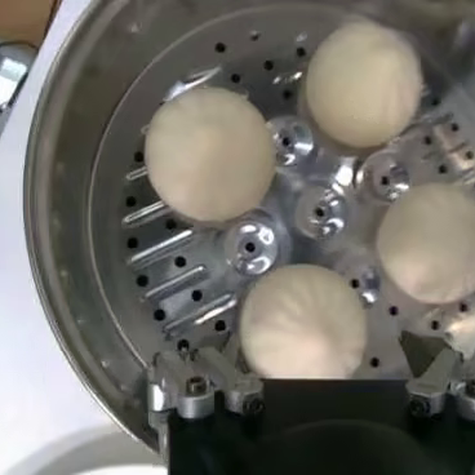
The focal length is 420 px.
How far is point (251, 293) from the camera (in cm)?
23.8
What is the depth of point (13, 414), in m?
0.361
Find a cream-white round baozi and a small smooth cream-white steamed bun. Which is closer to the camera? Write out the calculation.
Cream-white round baozi: pixel (364, 81), depth ≈ 24.4 cm
Small smooth cream-white steamed bun: pixel (209, 146), depth ≈ 21.2 cm
Depths: 21.2 < 24.4
Answer: small smooth cream-white steamed bun
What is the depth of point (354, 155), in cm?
28.3
